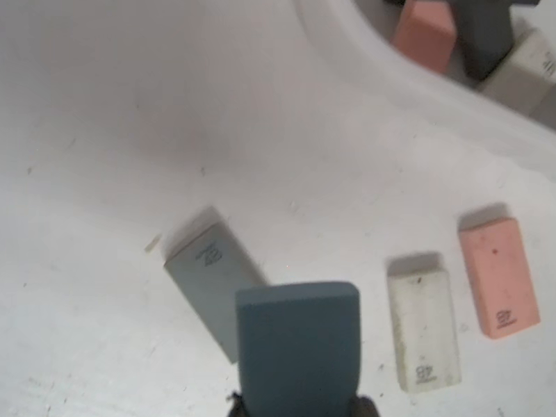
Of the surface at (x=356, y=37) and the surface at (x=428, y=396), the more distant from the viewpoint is the surface at (x=428, y=396).
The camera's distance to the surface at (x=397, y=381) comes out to 0.21 m.
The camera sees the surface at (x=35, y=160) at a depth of 0.18 m.
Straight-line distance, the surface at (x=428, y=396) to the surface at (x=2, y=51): 0.21 m.
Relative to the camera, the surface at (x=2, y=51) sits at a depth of 0.17 m.
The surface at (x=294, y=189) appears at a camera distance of 0.19 m.
